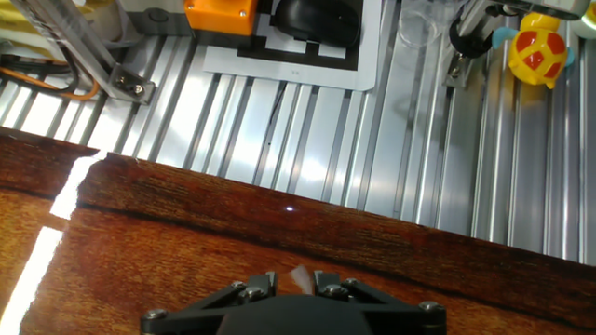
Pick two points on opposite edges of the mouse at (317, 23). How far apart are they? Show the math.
Actual size ≈ 10.6 cm
Opposite edges: (275, 23), (359, 23)
Apparent size = 359 − 275 = 84 px
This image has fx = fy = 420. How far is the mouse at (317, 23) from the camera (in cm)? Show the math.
Distance = focal length × actual size / apparent size = 420 × 10.6 / 84 = 53.0 cm
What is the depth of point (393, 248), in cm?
44.9
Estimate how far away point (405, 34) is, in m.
0.542
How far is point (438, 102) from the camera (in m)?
0.511
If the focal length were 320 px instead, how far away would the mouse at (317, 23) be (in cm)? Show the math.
Distance = focal length × actual size / apparent size = 320 × 10.6 / 84 = 40.4 cm
